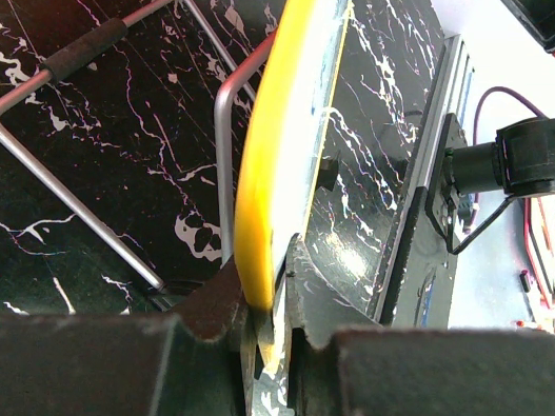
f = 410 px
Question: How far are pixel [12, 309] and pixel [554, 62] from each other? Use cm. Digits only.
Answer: 86.8

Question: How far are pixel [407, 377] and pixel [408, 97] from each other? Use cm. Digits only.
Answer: 51.7

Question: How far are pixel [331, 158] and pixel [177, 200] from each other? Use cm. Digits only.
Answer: 16.7

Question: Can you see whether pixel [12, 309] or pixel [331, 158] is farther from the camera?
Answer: pixel [331, 158]

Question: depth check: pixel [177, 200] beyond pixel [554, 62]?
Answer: Nope

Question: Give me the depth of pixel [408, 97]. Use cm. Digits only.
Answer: 50.6

